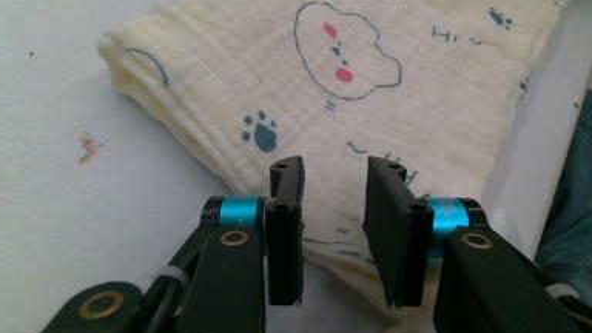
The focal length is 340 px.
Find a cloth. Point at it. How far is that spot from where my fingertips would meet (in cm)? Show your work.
Where the fingertips would meet: at (330, 191), depth ≈ 11.4 cm
Cloth: at (336, 73), depth ≈ 14.3 cm
Forward = object depth − fingertip depth = 14.3 − 11.4 = 2.9 cm
Right of the fingertips ≈ 0.5 cm
Down from the fingertips ≈ -4.9 cm
Straight-line distance = √(forward² + right² + down²) = √(2.9² + 0.5² + (-4.9)²) = 5.7 cm
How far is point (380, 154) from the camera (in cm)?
12.1
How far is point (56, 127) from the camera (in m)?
0.119
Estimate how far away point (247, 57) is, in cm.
12.5
